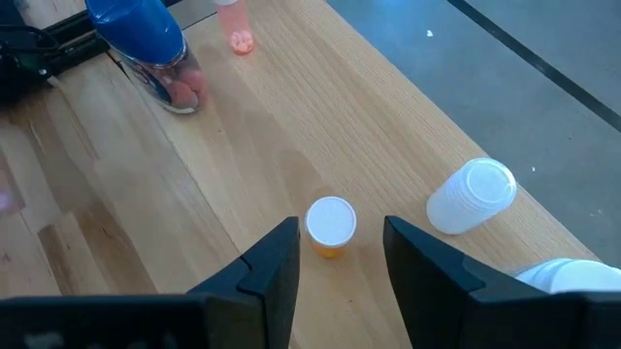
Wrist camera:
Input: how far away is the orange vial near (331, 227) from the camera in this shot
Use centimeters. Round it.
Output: 16 cm
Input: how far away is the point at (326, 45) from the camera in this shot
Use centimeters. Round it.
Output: 29 cm
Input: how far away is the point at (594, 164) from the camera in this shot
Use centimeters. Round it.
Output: 133 cm
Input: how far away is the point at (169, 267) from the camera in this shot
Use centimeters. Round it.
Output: 36 cm
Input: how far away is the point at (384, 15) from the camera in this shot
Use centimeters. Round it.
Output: 166 cm
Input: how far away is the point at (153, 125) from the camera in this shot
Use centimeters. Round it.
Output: 43 cm
